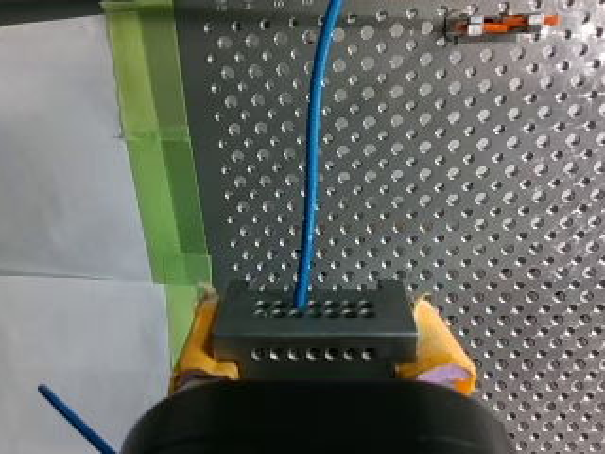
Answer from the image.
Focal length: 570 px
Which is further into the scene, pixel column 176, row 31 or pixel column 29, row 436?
Pixel column 29, row 436, I'd say.

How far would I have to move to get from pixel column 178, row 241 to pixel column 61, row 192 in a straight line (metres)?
Just about 0.101 meters.

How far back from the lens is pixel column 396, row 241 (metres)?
Estimated at 0.439 meters.

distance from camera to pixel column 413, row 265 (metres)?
Roughly 0.444 meters.

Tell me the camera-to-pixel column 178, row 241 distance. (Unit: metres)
Pixel column 178, row 241 sits about 0.460 meters away.

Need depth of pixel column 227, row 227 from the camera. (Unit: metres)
The depth is 0.452 meters.

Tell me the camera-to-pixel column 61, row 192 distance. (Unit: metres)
Close to 0.460 meters.

